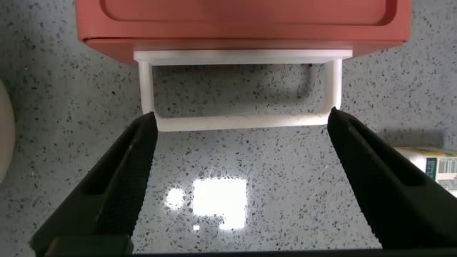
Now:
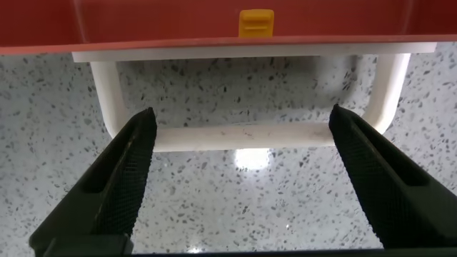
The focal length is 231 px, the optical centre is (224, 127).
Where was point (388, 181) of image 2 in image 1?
on the gripper
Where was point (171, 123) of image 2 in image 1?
[186, 246]
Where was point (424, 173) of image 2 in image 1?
on the gripper
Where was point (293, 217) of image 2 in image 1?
out of view
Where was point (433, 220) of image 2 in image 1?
on the gripper
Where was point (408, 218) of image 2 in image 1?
on the gripper
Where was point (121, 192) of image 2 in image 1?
on the gripper
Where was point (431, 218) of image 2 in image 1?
on the gripper
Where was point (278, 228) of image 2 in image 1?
out of view
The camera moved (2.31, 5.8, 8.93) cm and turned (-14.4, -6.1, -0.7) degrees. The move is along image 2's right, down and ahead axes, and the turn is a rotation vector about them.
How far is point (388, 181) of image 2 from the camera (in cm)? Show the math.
Same point in image 1: it moves with the camera, so can't triangulate
Depth ≈ 7.5 cm
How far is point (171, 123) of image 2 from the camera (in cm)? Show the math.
Same point in image 1: (186, 246)
Lens distortion: small
Corrected for the turn = (186, 246) rotated by (14.4, 6.1, 0.7) degrees = (212, 179)
Disparity in y = 179 − 123 = 56 px
Pixels from centre = 179 − 127 = 52 px
Depth = (focal length × move down − pixels from centre × move ahead) ÷ disparity = (231 × 5.8 − 52 × 8.93) ÷ 56 = (1339.8 − 464.36) ÷ 56 = 875.44 ÷ 56 = 15.6 cm
